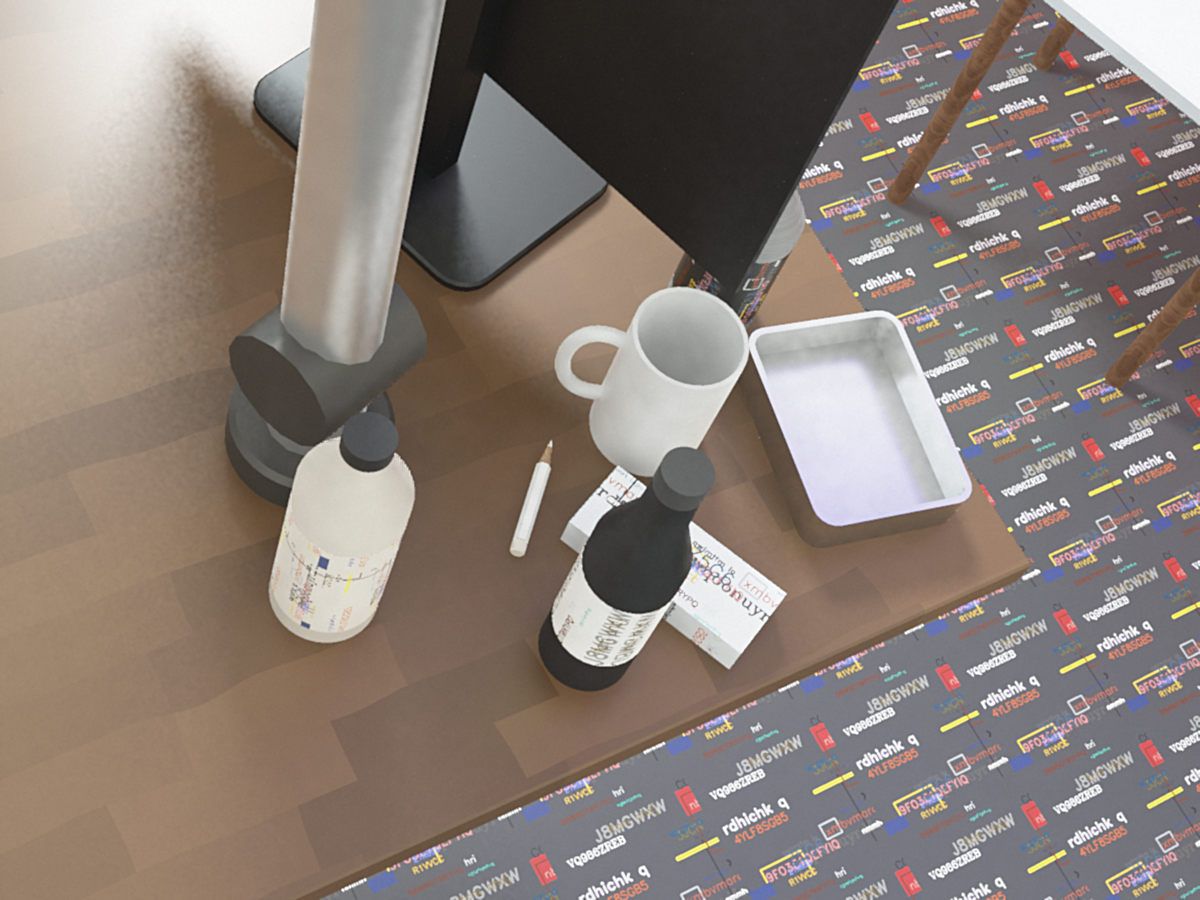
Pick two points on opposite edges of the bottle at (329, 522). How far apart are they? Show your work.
Physical size ~ 6.5 cm
Endpoints: (287, 508), (398, 545)
Apparent size = sqrt((398 - 287)**2 + (545 - 508)**2) = 117 px
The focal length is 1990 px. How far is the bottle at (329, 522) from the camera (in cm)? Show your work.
Depth = focal length * physical size / apparent size = 1990 * 6.5 / 117 = 110.6 cm
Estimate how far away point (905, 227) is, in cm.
267.2
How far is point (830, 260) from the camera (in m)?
1.445
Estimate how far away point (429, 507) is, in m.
1.265
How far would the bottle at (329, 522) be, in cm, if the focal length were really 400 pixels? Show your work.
Depth = focal length * physical size / apparent size = 400 * 6.5 / 117 = 22.2 cm
